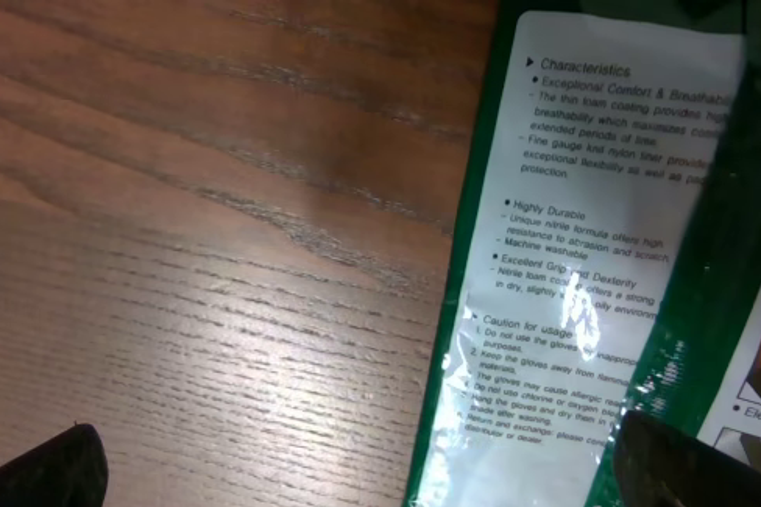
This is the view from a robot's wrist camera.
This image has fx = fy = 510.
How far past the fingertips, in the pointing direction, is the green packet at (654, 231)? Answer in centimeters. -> 5.0 cm or so.
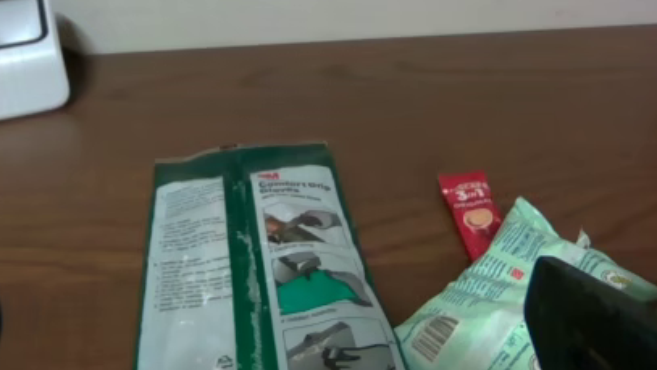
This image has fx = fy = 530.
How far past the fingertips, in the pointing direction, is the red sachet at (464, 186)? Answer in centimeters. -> 24.0 cm or so.
